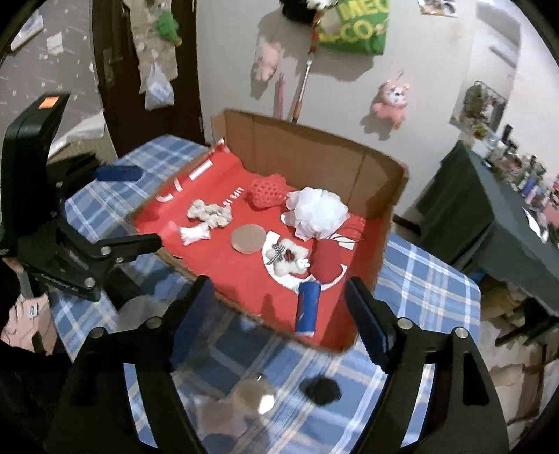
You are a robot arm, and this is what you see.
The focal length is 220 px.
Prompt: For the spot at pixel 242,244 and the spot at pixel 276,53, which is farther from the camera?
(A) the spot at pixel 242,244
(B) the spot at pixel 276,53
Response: (B)

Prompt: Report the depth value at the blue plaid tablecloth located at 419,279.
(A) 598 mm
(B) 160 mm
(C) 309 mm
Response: (C)

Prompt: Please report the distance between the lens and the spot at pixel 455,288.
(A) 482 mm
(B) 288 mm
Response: (B)

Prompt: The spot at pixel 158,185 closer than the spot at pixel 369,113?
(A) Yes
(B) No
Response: (A)

